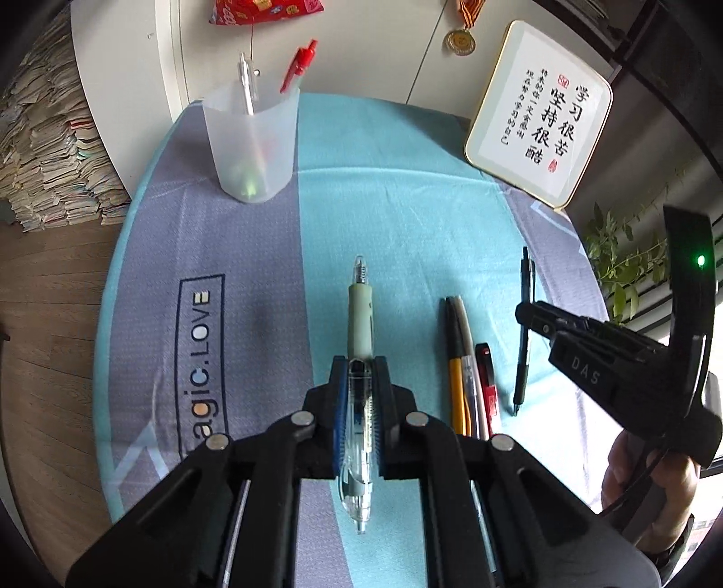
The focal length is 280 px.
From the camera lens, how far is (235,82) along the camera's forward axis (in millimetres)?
158

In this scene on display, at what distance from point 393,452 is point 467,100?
29.37 inches

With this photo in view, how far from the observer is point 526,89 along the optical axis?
0.783 ft

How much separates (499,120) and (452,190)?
0.131 meters

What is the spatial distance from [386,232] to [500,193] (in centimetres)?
18.6

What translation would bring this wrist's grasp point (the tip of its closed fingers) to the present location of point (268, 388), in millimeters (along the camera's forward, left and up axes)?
(42, 64, -28)

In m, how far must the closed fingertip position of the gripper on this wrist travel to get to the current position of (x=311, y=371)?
0.067

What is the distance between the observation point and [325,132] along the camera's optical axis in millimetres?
290

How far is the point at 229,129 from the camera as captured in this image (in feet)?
0.507

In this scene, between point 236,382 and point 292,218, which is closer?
point 236,382

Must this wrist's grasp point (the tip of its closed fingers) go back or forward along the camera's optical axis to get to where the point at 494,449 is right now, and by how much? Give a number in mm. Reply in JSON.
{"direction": "back", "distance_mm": 71}

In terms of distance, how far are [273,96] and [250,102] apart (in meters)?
0.021

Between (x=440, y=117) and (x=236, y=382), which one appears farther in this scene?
(x=440, y=117)

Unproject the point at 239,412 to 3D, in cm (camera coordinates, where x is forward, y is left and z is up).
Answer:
(16.0, 8.3, -7.8)

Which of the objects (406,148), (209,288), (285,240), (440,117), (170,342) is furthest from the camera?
(440,117)

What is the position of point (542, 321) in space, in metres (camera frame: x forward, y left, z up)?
(0.164, -0.125, -0.018)

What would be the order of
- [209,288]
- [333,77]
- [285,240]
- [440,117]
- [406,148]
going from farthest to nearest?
[333,77]
[440,117]
[406,148]
[285,240]
[209,288]

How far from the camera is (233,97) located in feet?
0.540

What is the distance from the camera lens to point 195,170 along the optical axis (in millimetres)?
229

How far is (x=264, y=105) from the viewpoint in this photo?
18.4 centimetres

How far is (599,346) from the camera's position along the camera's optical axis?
10.7cm

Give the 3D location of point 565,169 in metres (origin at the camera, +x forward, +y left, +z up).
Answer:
(0.296, -0.297, 0.186)

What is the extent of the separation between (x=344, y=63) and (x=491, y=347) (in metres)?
0.597

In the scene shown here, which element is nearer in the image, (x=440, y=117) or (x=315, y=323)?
(x=315, y=323)

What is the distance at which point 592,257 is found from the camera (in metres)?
0.442

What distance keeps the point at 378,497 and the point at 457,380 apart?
0.106 m

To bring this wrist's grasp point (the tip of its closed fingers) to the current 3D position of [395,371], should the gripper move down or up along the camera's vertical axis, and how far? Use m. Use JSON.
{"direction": "down", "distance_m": 0.021}
